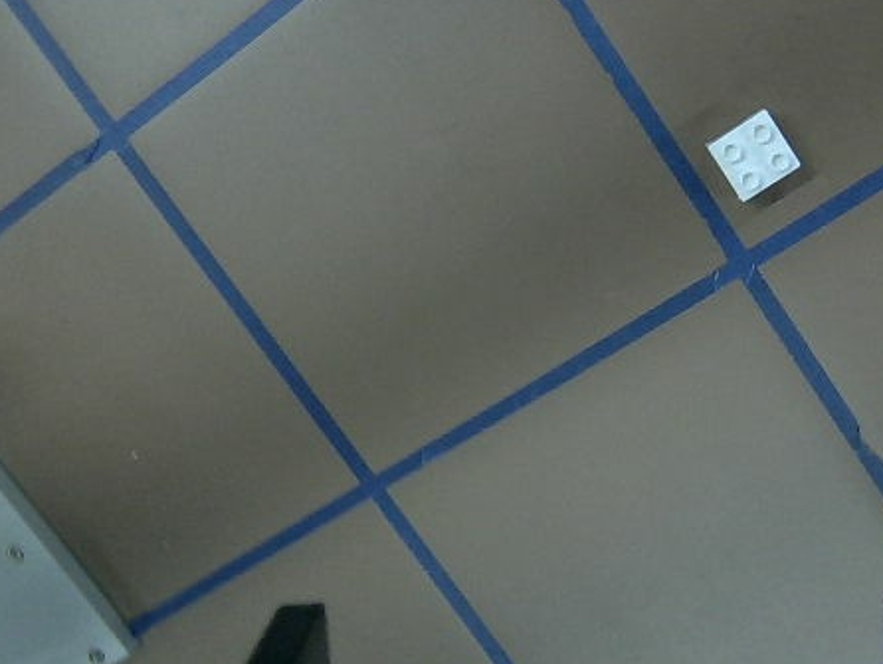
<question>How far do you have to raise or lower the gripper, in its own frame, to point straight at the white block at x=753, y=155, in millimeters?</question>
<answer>90 millimeters up</answer>
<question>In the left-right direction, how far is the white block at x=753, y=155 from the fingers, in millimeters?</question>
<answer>90 millimeters to the right</answer>
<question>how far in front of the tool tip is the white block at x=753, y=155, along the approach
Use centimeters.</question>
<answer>about 28 centimeters</answer>
